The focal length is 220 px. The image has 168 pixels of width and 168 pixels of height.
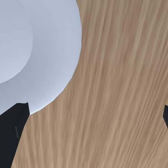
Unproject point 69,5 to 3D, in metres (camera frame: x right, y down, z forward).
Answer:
(-0.011, -0.061, 0.177)

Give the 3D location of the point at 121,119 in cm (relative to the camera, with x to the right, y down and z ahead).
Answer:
(4.7, 4.4, 28.0)

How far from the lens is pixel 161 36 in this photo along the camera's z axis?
218 millimetres

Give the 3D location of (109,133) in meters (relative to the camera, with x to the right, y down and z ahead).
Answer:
(0.034, 0.066, 0.294)

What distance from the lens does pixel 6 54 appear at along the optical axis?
0.207 m

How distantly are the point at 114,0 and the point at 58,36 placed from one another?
0.189ft

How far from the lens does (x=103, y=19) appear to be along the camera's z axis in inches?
7.94

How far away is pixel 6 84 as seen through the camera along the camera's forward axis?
22.5 centimetres

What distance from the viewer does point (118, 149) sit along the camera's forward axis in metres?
0.316

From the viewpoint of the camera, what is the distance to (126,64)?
0.763 feet

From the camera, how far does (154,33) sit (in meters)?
0.215

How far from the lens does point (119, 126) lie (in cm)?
28.8

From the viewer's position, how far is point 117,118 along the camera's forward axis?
0.278m
